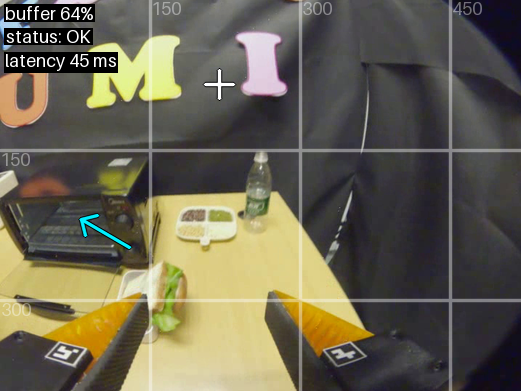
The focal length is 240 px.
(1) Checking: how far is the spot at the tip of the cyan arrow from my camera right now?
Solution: 505 mm.
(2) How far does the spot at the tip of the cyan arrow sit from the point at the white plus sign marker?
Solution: It's about 645 mm.
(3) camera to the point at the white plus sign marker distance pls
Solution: Somewhere near 691 mm.
